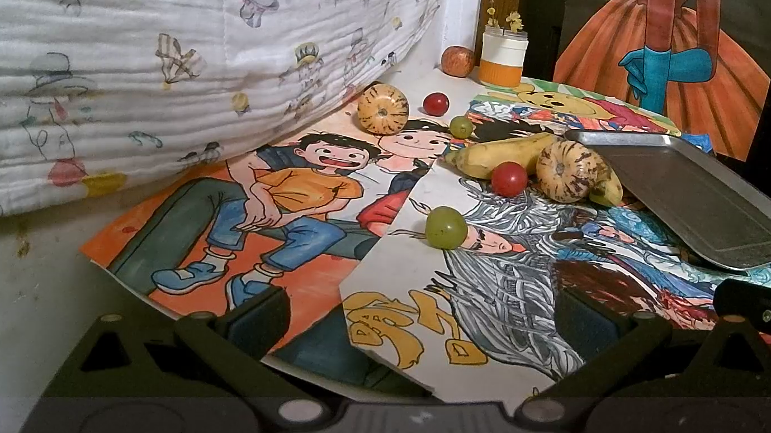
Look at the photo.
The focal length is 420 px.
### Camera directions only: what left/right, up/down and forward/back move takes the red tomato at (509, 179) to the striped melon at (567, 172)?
1.8 in to the right / 0.2 in up / 0.2 in back

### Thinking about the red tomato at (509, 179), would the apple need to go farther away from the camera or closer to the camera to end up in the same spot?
closer

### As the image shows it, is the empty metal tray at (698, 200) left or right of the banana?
right

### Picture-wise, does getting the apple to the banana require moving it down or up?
down

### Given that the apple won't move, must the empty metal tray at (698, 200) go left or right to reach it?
left

